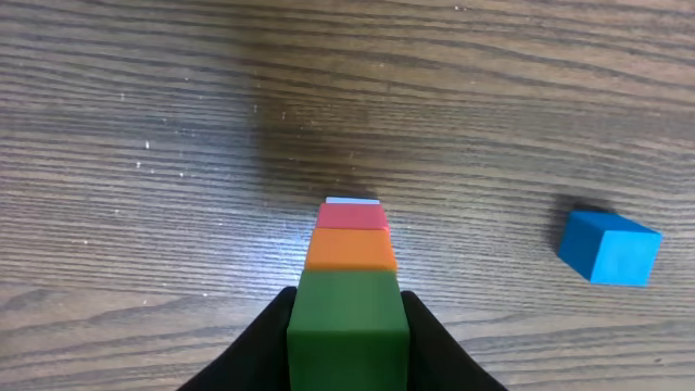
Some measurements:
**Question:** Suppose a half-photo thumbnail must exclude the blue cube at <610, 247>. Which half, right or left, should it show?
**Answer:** left

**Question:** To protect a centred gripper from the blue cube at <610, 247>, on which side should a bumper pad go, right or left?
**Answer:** right

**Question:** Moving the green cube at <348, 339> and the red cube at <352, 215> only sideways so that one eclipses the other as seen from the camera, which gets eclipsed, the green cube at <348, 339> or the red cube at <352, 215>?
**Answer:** the red cube

